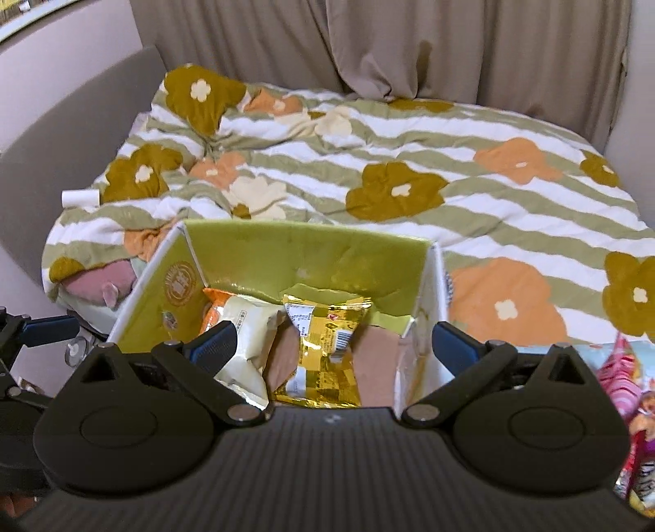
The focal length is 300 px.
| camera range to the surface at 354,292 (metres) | 0.298 |
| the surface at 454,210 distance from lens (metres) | 0.631 |
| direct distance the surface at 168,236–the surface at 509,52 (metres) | 1.263 |
